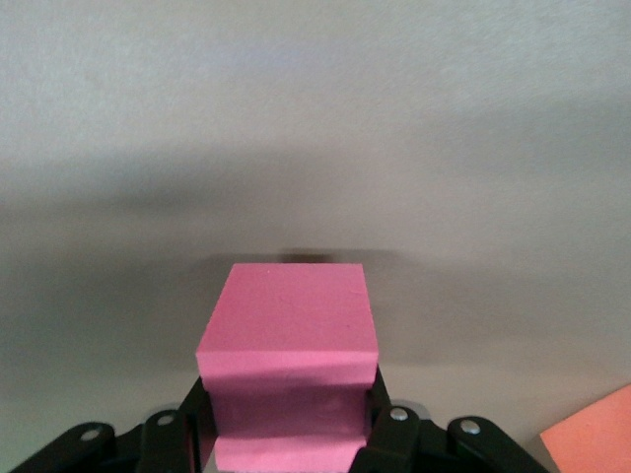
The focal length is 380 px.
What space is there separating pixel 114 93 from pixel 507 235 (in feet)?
0.676

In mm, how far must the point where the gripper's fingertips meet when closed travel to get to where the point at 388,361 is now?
82

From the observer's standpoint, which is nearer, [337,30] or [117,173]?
[337,30]

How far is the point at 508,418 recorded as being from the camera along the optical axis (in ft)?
0.762

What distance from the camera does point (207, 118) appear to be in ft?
0.603

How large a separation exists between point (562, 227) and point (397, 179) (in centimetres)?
8.7

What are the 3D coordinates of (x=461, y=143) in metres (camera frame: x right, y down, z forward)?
(0.068, -0.045, 0.179)

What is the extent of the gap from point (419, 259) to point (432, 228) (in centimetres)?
1.8

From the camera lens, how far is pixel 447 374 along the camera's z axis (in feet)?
0.739

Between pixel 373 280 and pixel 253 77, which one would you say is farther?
pixel 373 280

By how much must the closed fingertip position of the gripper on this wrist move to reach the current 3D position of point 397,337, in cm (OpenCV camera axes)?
(5.7, -0.3, 5.5)

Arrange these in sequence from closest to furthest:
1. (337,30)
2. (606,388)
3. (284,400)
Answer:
(284,400) → (337,30) → (606,388)

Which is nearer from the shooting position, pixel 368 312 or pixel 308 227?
pixel 368 312

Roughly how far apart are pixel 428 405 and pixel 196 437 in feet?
0.532

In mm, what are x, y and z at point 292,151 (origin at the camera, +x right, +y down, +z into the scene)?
(-12, -42, 186)

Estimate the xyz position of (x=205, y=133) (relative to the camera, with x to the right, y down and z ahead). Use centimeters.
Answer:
(-5.5, -5.1, 18.6)

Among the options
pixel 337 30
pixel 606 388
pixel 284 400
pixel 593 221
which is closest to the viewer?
pixel 284 400

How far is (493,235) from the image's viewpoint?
0.636 ft

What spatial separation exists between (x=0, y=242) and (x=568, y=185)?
11.96 inches

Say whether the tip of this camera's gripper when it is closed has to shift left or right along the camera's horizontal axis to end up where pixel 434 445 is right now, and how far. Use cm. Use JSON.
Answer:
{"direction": "right", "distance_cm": 4.3}

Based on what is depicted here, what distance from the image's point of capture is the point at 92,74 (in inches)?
7.08

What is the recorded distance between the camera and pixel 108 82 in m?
0.181

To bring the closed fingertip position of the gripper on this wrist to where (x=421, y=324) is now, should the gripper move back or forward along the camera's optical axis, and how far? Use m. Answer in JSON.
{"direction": "forward", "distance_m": 0.051}

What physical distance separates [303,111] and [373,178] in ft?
0.152

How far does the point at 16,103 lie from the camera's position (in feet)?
0.612

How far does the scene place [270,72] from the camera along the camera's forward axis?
17.5 cm

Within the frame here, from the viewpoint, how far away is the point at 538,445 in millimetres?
237
